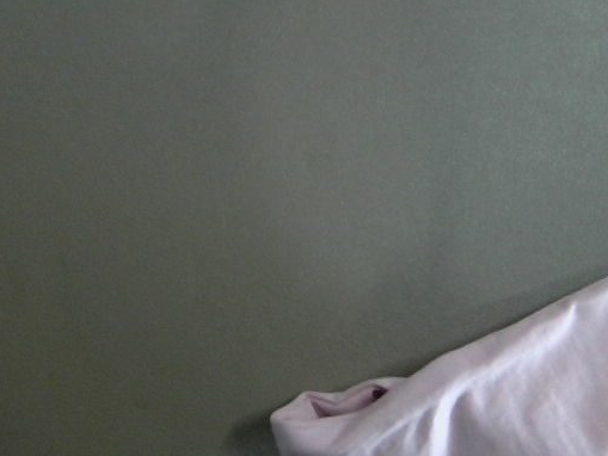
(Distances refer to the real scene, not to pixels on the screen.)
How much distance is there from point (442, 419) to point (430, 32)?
0.117 metres

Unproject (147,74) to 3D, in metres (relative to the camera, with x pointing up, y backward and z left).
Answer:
(0.045, -0.164, 0.046)

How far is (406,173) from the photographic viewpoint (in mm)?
169

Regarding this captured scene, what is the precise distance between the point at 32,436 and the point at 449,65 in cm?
16.2

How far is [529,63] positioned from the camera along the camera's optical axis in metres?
0.177

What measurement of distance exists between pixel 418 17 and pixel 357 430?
126 millimetres

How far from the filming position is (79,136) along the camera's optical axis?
6.29 inches

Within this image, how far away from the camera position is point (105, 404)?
0.153 meters

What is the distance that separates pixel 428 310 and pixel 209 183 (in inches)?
2.94

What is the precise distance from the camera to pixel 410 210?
167 millimetres

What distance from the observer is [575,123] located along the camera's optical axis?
177 mm

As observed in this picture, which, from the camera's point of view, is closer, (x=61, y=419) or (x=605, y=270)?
(x=61, y=419)

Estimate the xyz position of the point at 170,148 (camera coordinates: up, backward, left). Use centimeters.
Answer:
(2.3, -16.2, 3.9)

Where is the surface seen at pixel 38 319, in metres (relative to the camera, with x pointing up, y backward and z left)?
(-0.025, -0.153, 0.073)

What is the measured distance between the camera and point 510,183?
172 mm

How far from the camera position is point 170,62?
0.165 meters

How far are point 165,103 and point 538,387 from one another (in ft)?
0.455

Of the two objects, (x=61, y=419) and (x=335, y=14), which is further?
(x=335, y=14)

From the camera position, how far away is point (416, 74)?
0.172 meters
